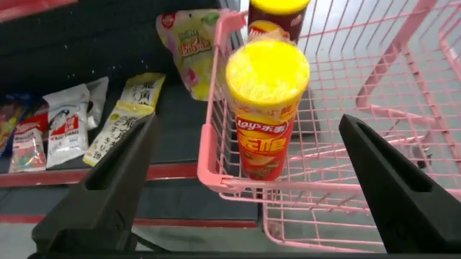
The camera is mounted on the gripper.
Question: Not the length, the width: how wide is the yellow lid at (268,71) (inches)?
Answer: Around 2.6 in across.

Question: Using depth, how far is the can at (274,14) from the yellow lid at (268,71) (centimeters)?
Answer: I'd say 10.7 cm.

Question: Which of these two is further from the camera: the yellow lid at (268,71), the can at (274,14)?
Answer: The can, by depth.

